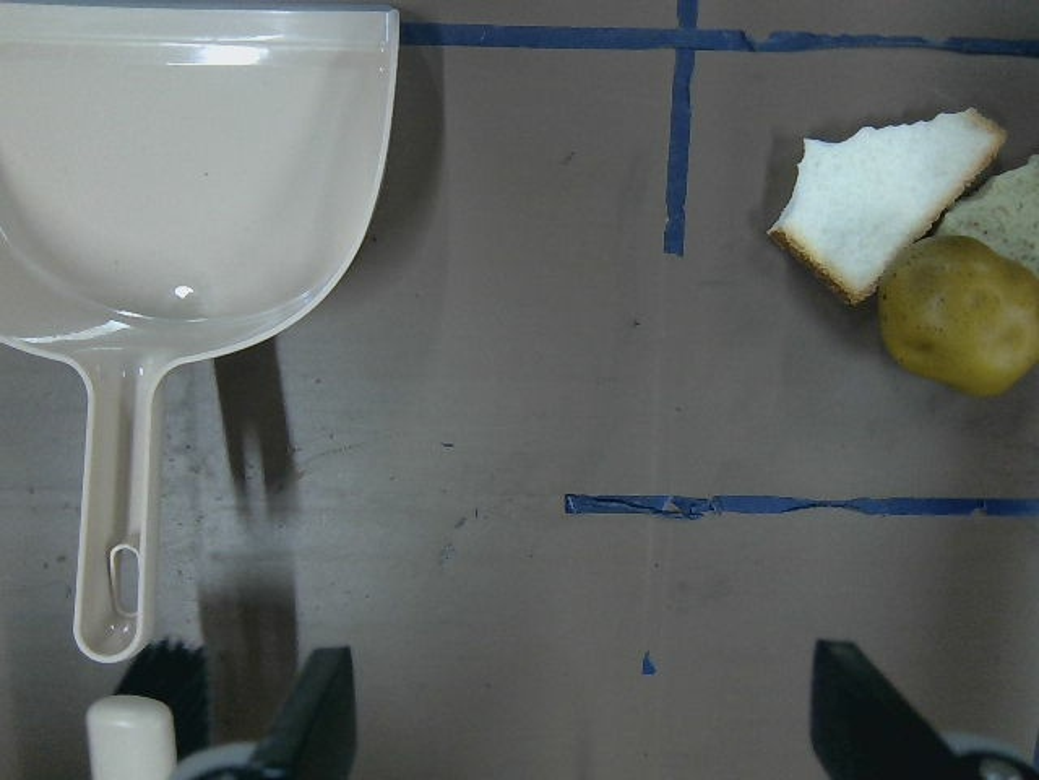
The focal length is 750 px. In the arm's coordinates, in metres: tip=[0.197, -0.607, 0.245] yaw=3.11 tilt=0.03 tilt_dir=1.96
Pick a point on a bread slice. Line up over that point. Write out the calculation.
Bread slice: pixel (870, 190)
Where the gripper would land: (541, 445)
Gap right in the image ≈ 0.165 m
Gap up in the image ≈ 0.128 m
Image right, in the arm's axes = (cos(yaw), sin(yaw)) = (cos(3.11), sin(3.11)) = (-1.000, 0.032)
Image up, in the arm's axes = (-sin(yaw), cos(yaw)) = (-0.032, -1.000)
Move = gap right × image right + gap up × image up = 0.165 × (-1.000, 0.032) + 0.128 × (-0.032, -1.000) = (-0.169, -0.123) m
New position = tip + move = (0.197, -0.607) + (-0.169, -0.123) = (0.028, -0.730) m
Distance to move = √((-0.169)² + (-0.123)²) = 0.209 m
Lined up already (within 0.02 m)? 0.209 ≥ 0.02, so no
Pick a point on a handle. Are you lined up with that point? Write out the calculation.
Handle: pixel (114, 618)
Where the gripper would land: (541, 445)
Gap right in the image ≈ -0.189 m
Gap up in the image ≈ -0.057 m
Image right, in the arm's axes = (cos(yaw), sin(yaw)) = (cos(3.11), sin(3.11)) = (-1.000, 0.032)
Image up, in the arm's axes = (-sin(yaw), cos(yaw)) = (-0.032, -1.000)
Move = gap right × image right + gap up × image up = -0.189 × (-1.000, 0.032) + (-0.057) × (-0.032, -1.000) = (0.191, 0.051) m
New position = tip + move = (0.197, -0.607) + (0.191, 0.051) = (0.388, -0.556) m
Distance to move = √(0.191² + 0.051²) = 0.198 m
Lined up (within 0.02 m)? 0.198 ≥ 0.02, so no
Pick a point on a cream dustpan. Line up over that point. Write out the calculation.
Cream dustpan: pixel (192, 150)
Where the gripper would land: (541, 445)
Gap right in the image ≈ -0.172 m
Gap up in the image ≈ 0.155 m
Image right, in the arm's axes = (cos(yaw), sin(yaw)) = (cos(3.11), sin(3.11)) = (-1.000, 0.032)
Image up, in the arm's axes = (-sin(yaw), cos(yaw)) = (-0.032, -1.000)
Move = gap right × image right + gap up × image up = -0.172 × (-1.000, 0.032) + 0.155 × (-0.032, -1.000) = (0.167, -0.161) m
New position = tip + move = (0.197, -0.607) + (0.167, -0.161) = (0.364, -0.768) m
Distance to move = √(0.167² + (-0.161)²) = 0.232 m
Lined up already (within 0.02 m)? 0.232 ≥ 0.02, so no
